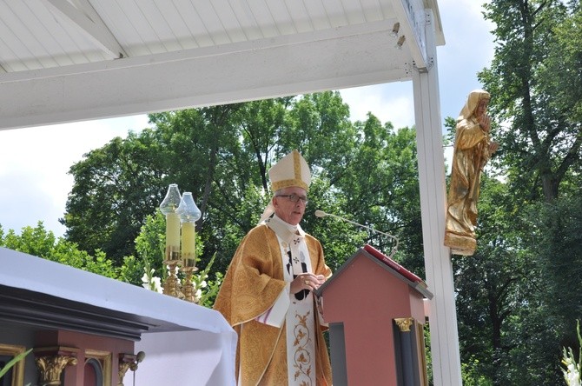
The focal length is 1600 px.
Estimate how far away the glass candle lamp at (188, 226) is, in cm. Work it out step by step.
Edge pixels: (186, 192), (193, 269)
True span ≈ 30.9 cm
Span in pixels = sqrt((193 - 186)^2 + (269 - 192)^2) = 77 px
Depth = focal length * true span / span in pixels = 1600 * 30.9 / 77 = 642.1 cm
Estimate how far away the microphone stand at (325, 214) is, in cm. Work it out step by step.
Edge pixels: (316, 210), (396, 253)
True span ≈ 42.2 cm
Span in pixels = sqrt((396 - 316)^2 + (253 - 210)^2) = 91 px
Depth = focal length * true span / span in pixels = 1600 * 42.2 / 91 = 742.0 cm
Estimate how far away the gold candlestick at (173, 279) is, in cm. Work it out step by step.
Edge pixels: (171, 262), (178, 298)
True span ≈ 14.2 cm
Span in pixels = sqrt((178 - 171)^2 + (298 - 262)^2) = 37 px
Depth = focal length * true span / span in pixels = 1600 * 14.2 / 37 = 614.1 cm
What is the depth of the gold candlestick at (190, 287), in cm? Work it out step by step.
Edge pixels: (188, 267), (190, 302)
True span ≈ 13.7 cm
Span in pixels = sqrt((190 - 188)^2 + (302 - 267)^2) = 35 px
Depth = focal length * true span / span in pixels = 1600 * 13.7 / 35 = 626.3 cm
